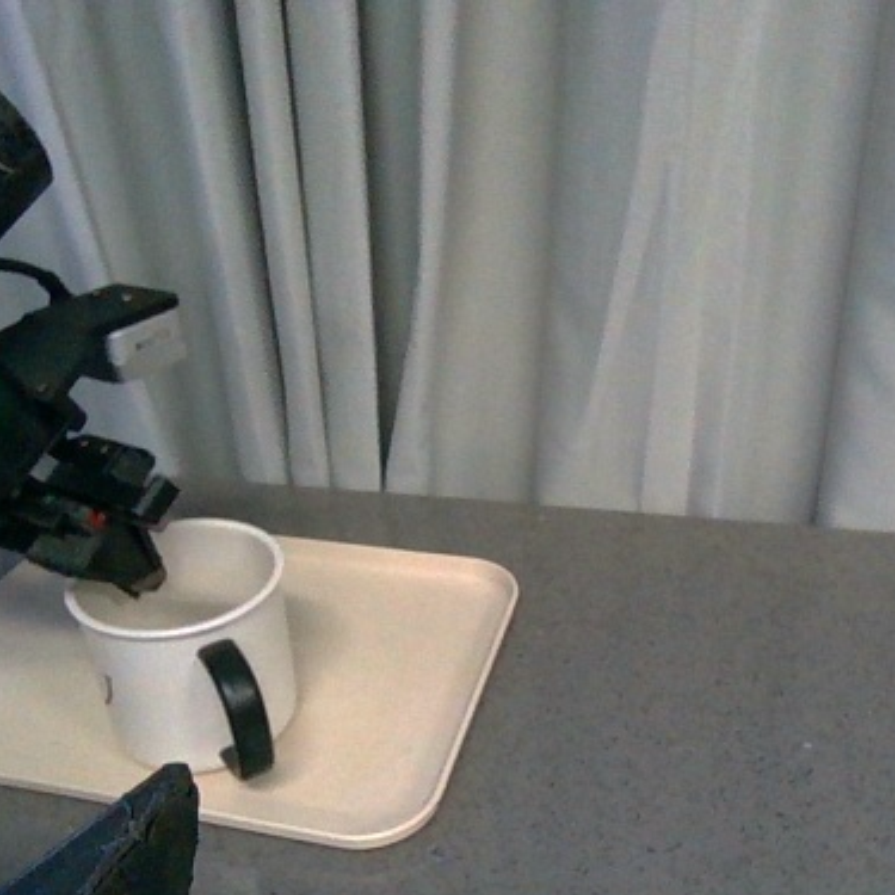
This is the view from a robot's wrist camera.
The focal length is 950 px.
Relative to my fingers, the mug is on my left.
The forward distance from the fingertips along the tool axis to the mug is two hundred forty-nine millimetres.
